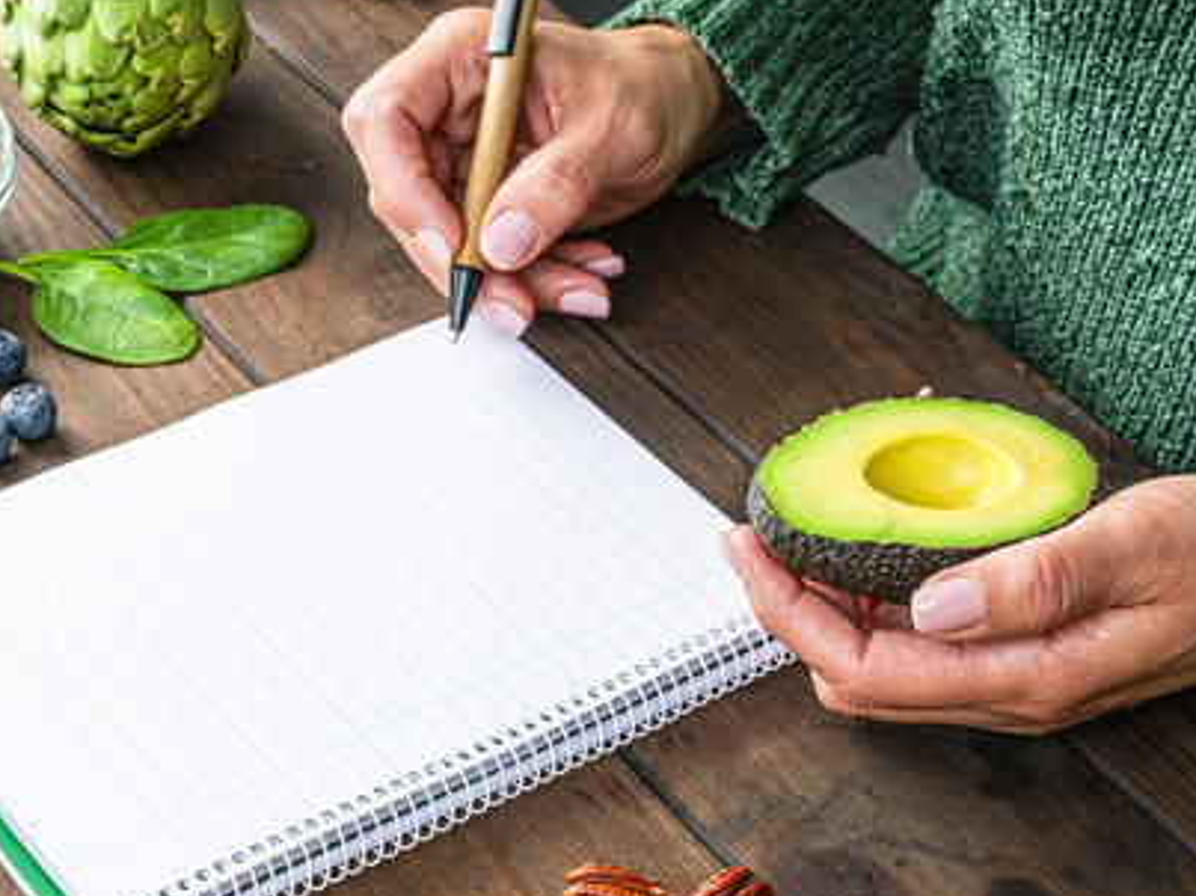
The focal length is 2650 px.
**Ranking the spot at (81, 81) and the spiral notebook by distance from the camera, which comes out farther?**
The spot at (81, 81).

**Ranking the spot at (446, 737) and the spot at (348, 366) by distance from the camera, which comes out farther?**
The spot at (348, 366).

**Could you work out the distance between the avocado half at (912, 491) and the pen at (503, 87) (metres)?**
0.169 metres.

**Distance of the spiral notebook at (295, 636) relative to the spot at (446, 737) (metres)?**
0.048 metres.

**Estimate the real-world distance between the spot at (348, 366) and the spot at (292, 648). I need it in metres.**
0.110 metres.

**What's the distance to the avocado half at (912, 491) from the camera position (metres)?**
0.646 metres.

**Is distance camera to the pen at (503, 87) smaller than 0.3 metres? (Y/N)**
N.

